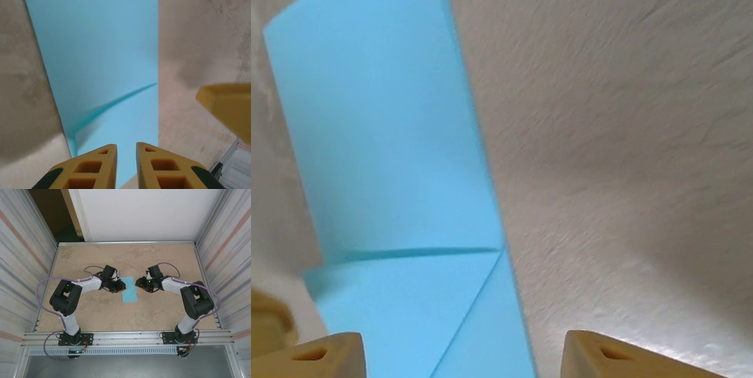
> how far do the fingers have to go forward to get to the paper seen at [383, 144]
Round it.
8 cm
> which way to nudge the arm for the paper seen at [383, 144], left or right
left
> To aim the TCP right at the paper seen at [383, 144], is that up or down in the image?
up
